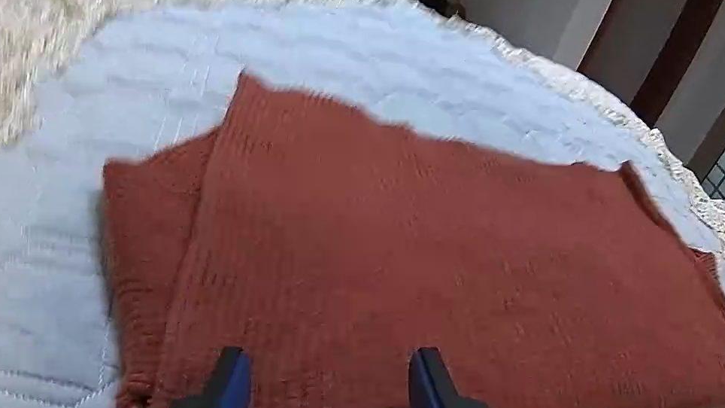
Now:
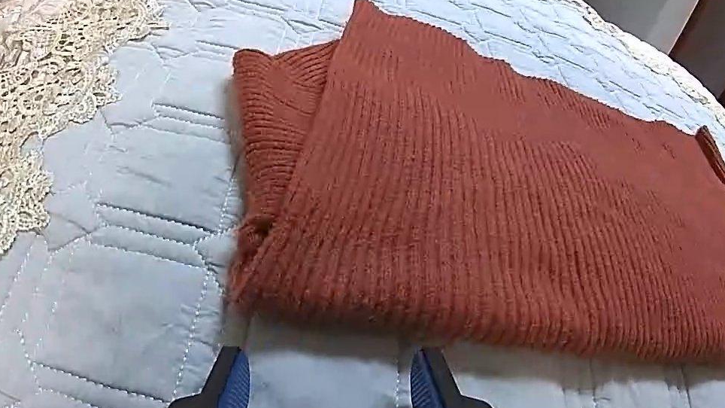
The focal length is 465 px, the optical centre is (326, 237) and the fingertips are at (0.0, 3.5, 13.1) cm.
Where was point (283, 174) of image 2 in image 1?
[158, 322]
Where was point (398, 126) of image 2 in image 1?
[286, 234]
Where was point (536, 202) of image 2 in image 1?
[448, 301]
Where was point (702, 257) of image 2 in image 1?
[634, 313]
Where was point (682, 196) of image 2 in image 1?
[607, 248]
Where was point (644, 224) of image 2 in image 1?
[567, 298]
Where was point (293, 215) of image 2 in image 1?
[172, 374]
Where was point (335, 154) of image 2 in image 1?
[214, 284]
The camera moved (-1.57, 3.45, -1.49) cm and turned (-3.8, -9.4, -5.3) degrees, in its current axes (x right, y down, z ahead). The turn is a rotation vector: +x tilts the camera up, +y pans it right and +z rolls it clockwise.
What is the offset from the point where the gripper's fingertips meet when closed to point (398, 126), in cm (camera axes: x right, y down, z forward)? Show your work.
Match in image 1: (286, 234)
Lens distortion: small
Without the rotation = (286, 234) rotated by (3.8, 9.4, 5.3) degrees = (364, 203)
Parallax in y = 203 − 126 = 77 px
Pixels from centre = 203 − 237 = -34 px
Depth = (focal length × move down − pixels from centre × move ahead) / parallax = (465 × 3.45 − (-34) × (-1.49)) / 77 = (1604.25 − 50.66) / 77 = 1553.59 / 77 = 20.2 cm
Right of the camera ≈ 3.3 cm
Down from the camera ≈ -5.0 cm
Offset = (right, down, depth) − fingertips = (3.3, -5.0, 20.2) − (0.0, 3.5, 13.1) = (3.3, -8.5, 7.1) cm
Between the fingers? no
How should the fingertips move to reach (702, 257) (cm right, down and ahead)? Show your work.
Match in image 1: (634, 313)
Lens distortion: too large to triangulate
Depth ≈ 18.7 cm
Right of the camera ≈ 20.1 cm
Down from the camera ≈ 1.0 cm
Offset = (right, down, depth) − fingertips = (20.1, 1.0, 18.7) − (0.0, 3.5, 13.1) = (20.1, -2.5, 5.6) cm
Between the fingers? no
